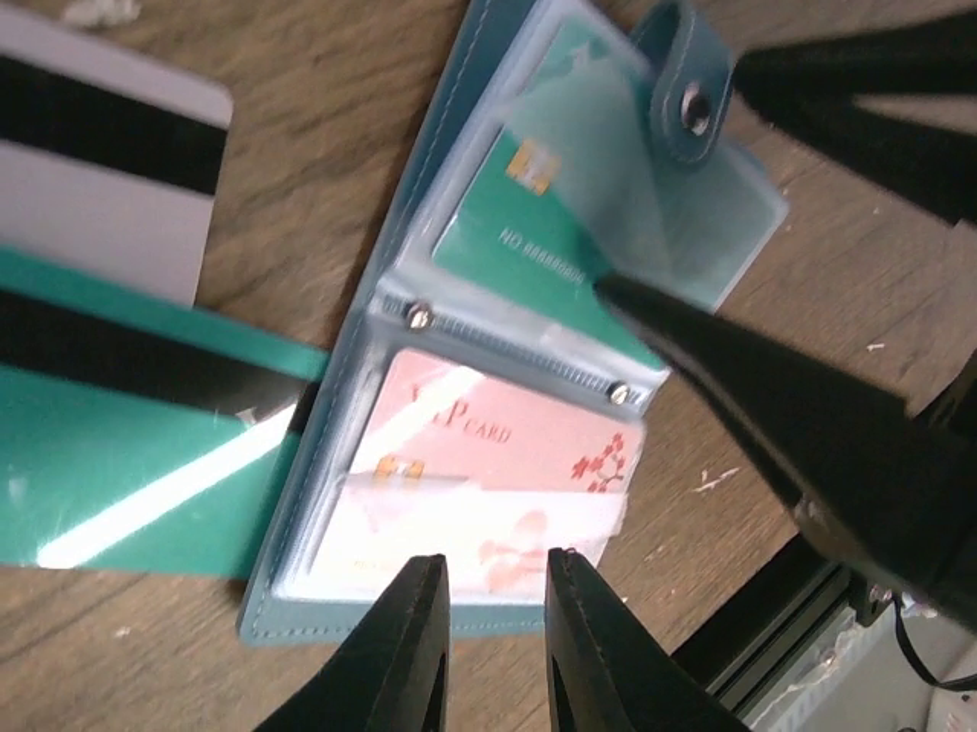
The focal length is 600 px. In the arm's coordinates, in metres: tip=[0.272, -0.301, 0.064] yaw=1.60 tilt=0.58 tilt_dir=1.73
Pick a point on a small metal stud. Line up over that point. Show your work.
Small metal stud: pixel (419, 313)
Where the gripper would land: (384, 470)
Offset right in the picture ≈ 0.014 m
Offset up in the picture ≈ 0.032 m
Picture right, in the arm's axes = (cos(yaw), sin(yaw)) = (cos(1.60), sin(1.60)) = (-0.029, 1.000)
Picture up, in the arm's axes = (-sin(yaw), cos(yaw)) = (-1.000, -0.029)
Move = offset right * picture right + offset up * picture up = 0.014 * (-0.029, 1.000) + 0.032 * (-1.000, -0.029) = (-0.032, 0.013) m
Goal = tip + move = (0.272, -0.301) + (-0.032, 0.013) = (0.240, -0.288) m
Distance to move = sqrt((-0.032)^2 + 0.013^2) = 0.035 m
Lined up to begin with (within 0.02 m)? 0.035 >= 0.02, so no
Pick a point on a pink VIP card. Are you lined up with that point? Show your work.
Pink VIP card: pixel (446, 420)
Where the gripper would land: (384, 470)
Offset right in the picture ≈ 0.015 m
Offset up in the picture ≈ 0.009 m
Picture right, in the arm's axes = (cos(yaw), sin(yaw)) = (cos(1.60), sin(1.60)) = (-0.029, 1.000)
Picture up, in the arm's axes = (-sin(yaw), cos(yaw)) = (-1.000, -0.029)
Move = offset right * picture right + offset up * picture up = 0.015 * (-0.029, 1.000) + 0.009 * (-1.000, -0.029) = (-0.009, 0.015) m
Goal = tip + move = (0.272, -0.301) + (-0.009, 0.015) = (0.263, -0.286) m
Distance to move = sqrt((-0.009)^2 + 0.015^2) = 0.017 m
Lined up (within 0.02 m)? 0.017 < 0.02, so yes
